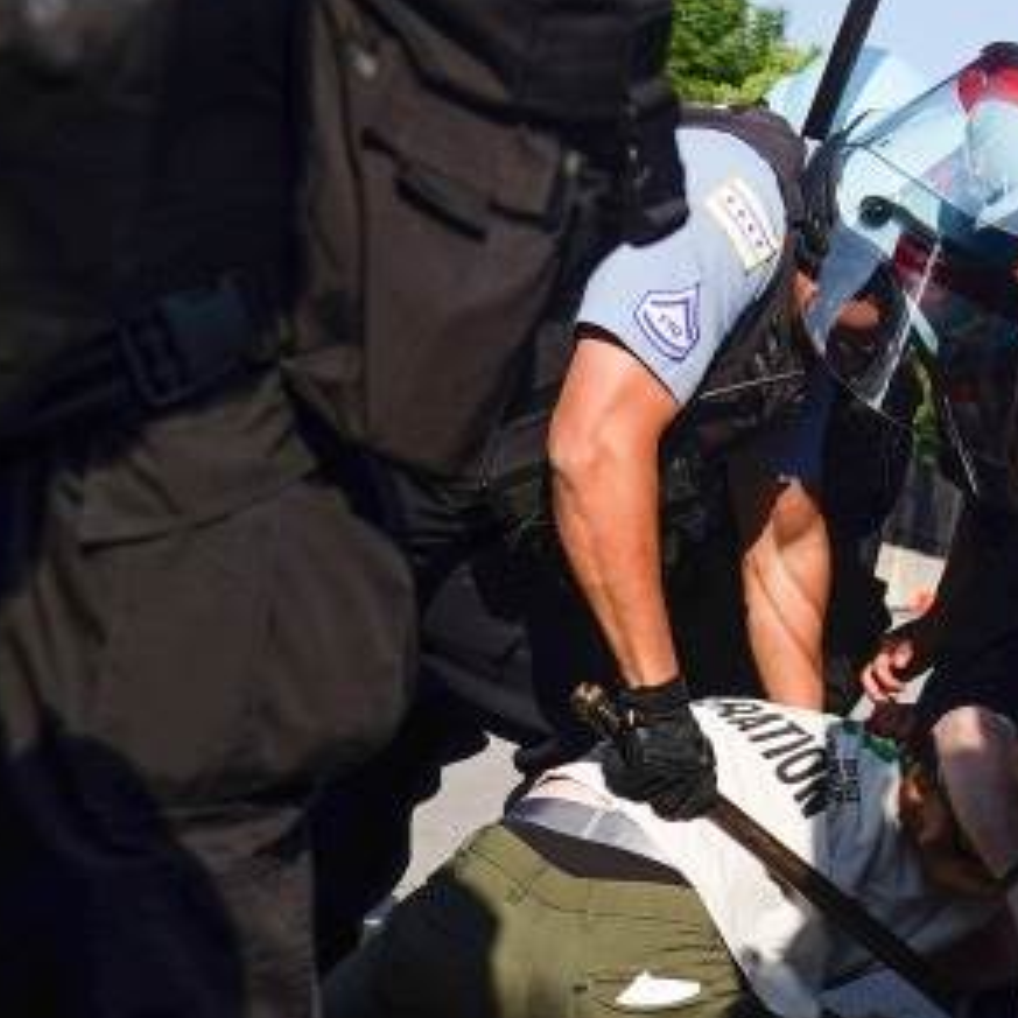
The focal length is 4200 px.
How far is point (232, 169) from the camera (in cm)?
239.5
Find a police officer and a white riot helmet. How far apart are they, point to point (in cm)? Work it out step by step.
Police officer: pixel (631, 505), depth ≈ 334.4 cm
White riot helmet: pixel (991, 211), depth ≈ 343.8 cm
Offset across the image ≈ 37.7 cm
Depth offset = 343.8 - 334.4 = 9.4 cm
Total distance = √(offset across the image² + depth offset²) = √(37.7² + 9.4²) = 38.9 cm
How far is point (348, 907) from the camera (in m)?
3.280
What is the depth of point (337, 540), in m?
2.453
